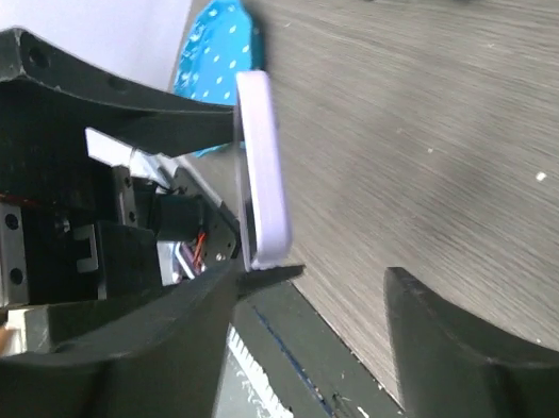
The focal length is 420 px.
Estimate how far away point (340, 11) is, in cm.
38.0
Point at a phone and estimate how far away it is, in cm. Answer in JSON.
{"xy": [264, 213], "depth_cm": 14.4}
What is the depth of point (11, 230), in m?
0.15
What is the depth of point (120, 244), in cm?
19.8
